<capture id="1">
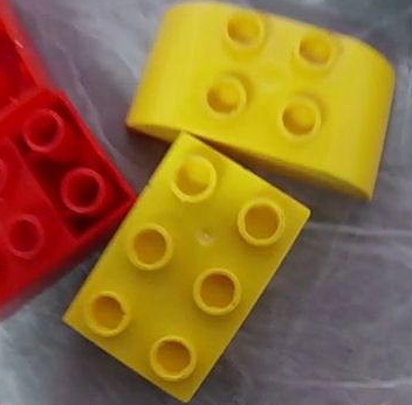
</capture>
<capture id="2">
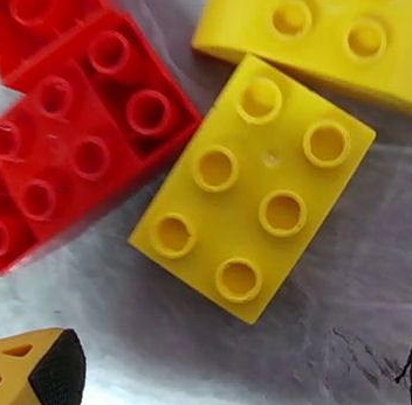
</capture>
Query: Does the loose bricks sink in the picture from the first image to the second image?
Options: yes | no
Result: no
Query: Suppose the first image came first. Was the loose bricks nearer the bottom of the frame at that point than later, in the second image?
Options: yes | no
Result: yes
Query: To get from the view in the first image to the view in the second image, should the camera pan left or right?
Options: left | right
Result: left
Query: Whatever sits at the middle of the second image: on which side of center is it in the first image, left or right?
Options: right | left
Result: left
